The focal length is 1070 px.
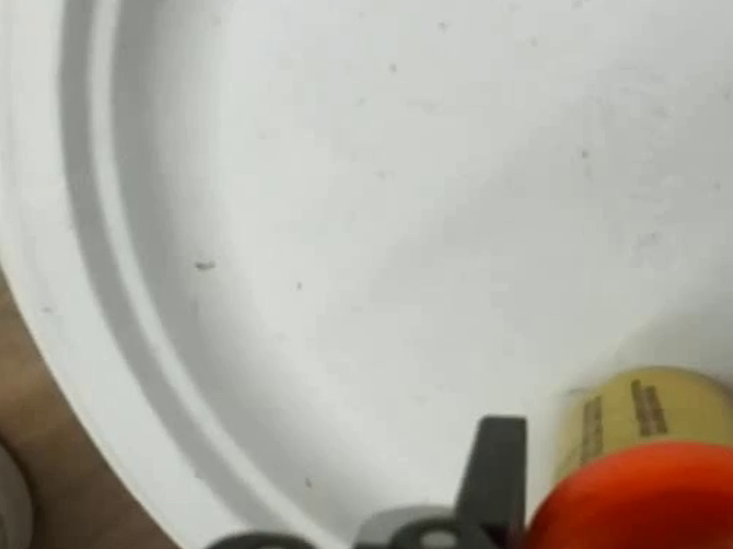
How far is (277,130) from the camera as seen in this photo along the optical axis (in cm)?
19.1

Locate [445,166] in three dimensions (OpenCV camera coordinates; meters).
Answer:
(0.014, -0.019, 0.188)

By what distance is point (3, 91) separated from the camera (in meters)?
0.185

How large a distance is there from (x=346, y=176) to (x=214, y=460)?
58mm

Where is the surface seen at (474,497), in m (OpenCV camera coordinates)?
(0.014, 0.029, 0.137)

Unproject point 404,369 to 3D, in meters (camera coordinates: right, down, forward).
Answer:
(0.007, 0.018, 0.201)

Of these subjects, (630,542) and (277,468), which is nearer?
(630,542)

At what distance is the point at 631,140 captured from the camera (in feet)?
0.581

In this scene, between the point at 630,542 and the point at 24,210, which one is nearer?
the point at 630,542

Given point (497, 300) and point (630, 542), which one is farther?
point (497, 300)

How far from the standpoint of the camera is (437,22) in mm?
180

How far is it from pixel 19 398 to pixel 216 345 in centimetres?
6.0

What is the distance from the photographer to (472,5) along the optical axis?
17.8 cm

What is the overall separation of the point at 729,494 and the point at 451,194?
0.249 feet

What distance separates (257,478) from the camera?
0.201m

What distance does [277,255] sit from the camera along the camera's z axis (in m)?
0.196

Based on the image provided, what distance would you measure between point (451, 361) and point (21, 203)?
0.080 metres

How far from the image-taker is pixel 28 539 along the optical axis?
238 mm

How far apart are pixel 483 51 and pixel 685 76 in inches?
1.32

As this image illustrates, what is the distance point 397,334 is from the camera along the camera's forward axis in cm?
19.9
